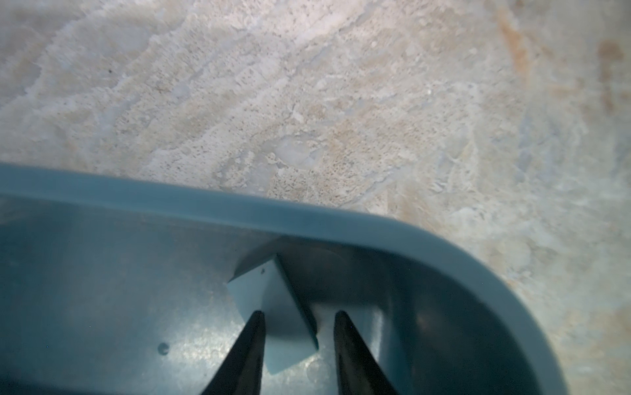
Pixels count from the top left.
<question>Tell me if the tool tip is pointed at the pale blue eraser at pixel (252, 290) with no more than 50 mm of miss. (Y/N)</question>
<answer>Y</answer>
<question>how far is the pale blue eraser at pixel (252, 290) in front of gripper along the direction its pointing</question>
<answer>0.7 cm</answer>
